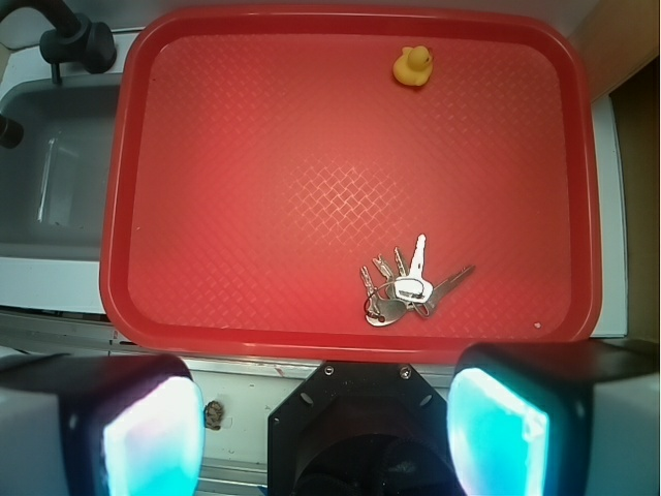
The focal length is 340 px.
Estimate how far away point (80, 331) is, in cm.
32.3
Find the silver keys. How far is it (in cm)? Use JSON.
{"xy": [405, 285], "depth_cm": 28.7}
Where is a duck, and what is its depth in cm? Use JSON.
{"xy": [413, 67], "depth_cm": 29.5}
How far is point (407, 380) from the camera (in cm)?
26.6
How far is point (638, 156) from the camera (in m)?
0.28
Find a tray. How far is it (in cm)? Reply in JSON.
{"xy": [257, 185], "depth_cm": 29.9}
